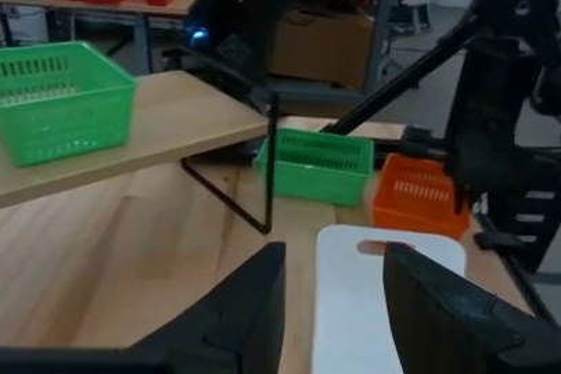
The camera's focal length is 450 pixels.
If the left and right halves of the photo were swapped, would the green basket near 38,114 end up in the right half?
yes
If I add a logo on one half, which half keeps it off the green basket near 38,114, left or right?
right
